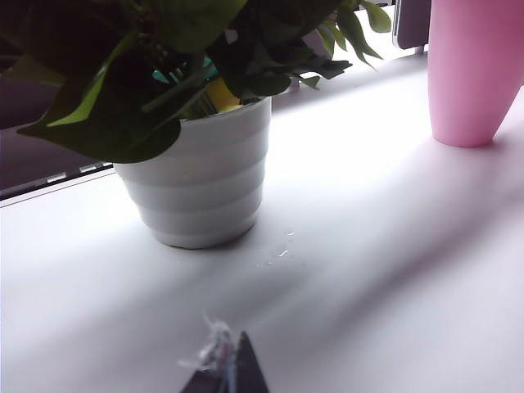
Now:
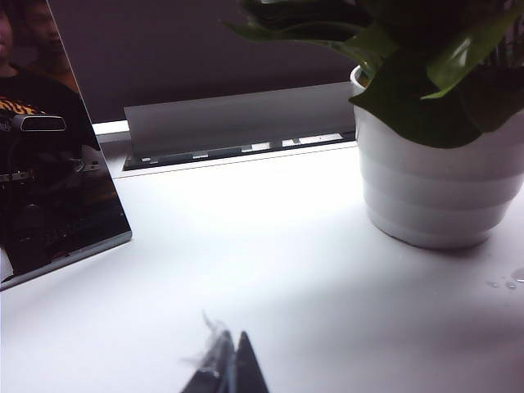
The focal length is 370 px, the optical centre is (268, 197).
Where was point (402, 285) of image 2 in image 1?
[178, 289]
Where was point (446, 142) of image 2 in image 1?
[140, 156]
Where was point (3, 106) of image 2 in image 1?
out of view
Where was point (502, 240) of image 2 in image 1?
[265, 224]
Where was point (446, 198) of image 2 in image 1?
[198, 200]
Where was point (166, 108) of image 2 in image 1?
out of view
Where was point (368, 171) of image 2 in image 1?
[128, 190]
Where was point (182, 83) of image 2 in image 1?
out of view
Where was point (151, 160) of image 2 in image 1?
out of view
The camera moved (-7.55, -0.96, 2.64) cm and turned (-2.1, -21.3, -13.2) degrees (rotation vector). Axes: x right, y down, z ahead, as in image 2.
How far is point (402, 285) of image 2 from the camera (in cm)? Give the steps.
Match in image 1: (178, 289)
Lens distortion: small
With the camera's turn undone = (178, 289) rotated by (2.1, 21.3, 13.2) degrees = (300, 266)
Disparity in x = 300 - 402 = -102 px
Pixels from centre = 300 - 268 = 32 px
Depth = (focal length * move right - pixels from centre * move ahead) / disparity = (370 * (-7.55) - 32 * 2.64) / (-102) = (-2793.5 - 84.48) / (-102) = -2877.98 / (-102) = 28.2 cm
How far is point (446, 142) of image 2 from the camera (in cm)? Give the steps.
Match in image 1: (140, 156)
Lens distortion: small
With the camera's turn undone = (140, 156) rotated by (2.1, 21.3, 13.2) degrees = (294, 133)
Disparity in x = 294 - 446 = -152 px
Pixels from centre = 294 - 268 = 26 px
Depth = (focal length * move right - pixels from centre * move ahead) / disparity = (370 * (-7.55) - 26 * 2.64) / (-152) = (-2793.5 - 68.64) / (-152) = -2862.14 / (-152) = 18.8 cm
